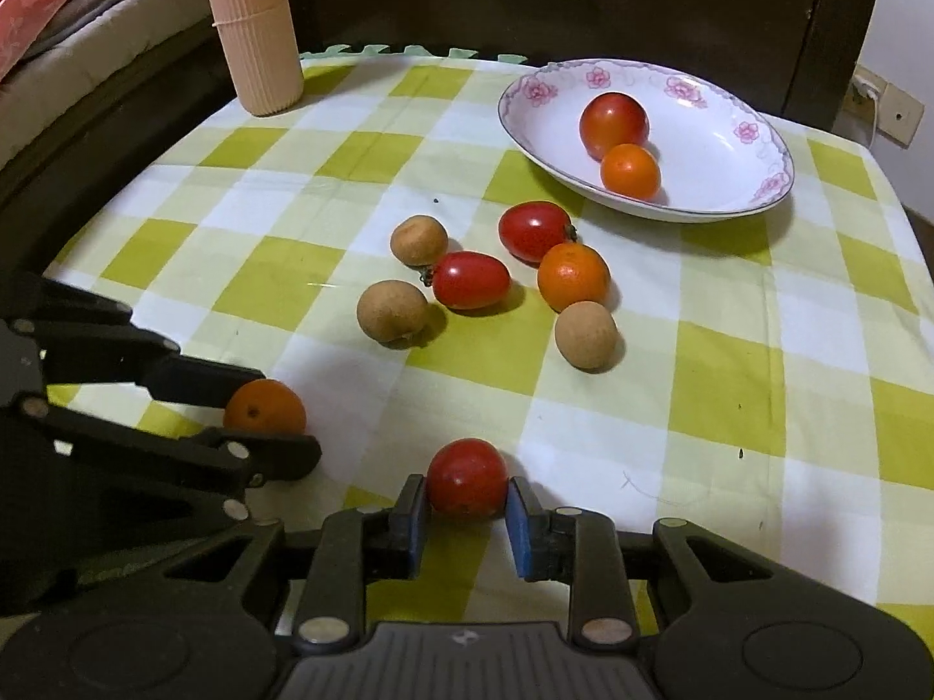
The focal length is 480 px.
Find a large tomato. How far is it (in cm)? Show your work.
Pixel: (465, 279)
Edge pixels: (464, 251), (468, 310)
Apparent size = sqrt((468 - 464)**2 + (310 - 251)**2) = 59 px
Actual size ~ 2.6 cm
Distance = focal length * actual size / apparent size = 480 * 2.6 / 59 = 21.2 cm
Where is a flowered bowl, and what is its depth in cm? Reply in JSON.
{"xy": [723, 162], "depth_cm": 25.7}
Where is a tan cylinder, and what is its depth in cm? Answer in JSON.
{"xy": [261, 14], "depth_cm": 25.2}
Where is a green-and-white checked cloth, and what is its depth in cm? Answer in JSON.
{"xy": [781, 401], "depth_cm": 18.1}
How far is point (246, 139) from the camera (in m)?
0.315
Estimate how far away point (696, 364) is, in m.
0.195
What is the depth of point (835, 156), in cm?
26.8
